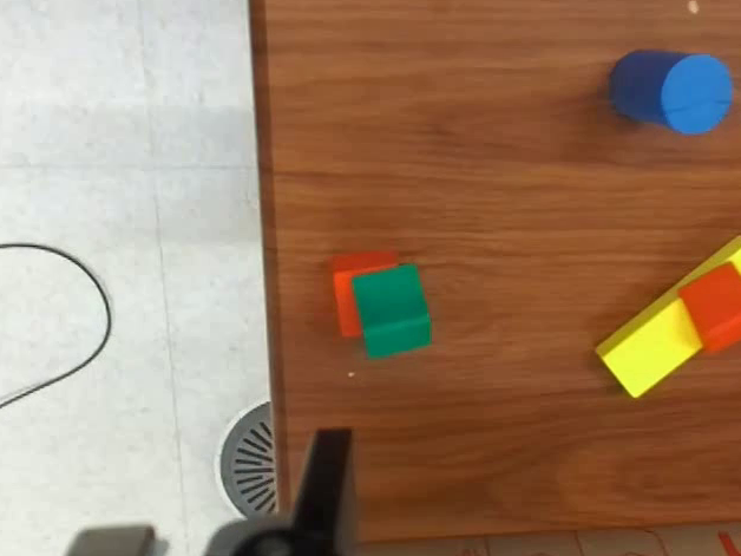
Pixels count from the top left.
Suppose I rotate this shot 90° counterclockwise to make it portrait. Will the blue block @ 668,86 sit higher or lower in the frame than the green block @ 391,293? higher
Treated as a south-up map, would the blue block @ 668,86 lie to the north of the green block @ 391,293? no
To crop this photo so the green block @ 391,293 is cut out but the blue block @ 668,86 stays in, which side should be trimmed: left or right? left
